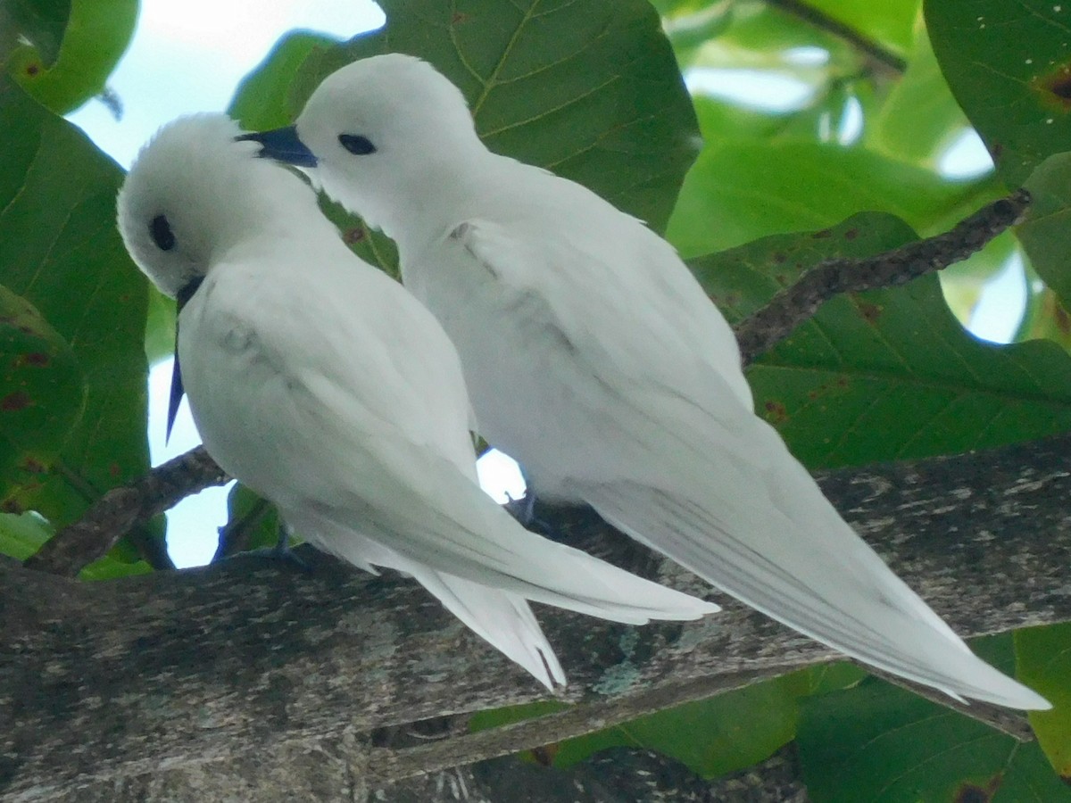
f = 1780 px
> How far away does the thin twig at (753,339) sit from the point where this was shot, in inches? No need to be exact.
around 20 in
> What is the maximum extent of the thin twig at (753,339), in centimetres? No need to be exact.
around 30 cm
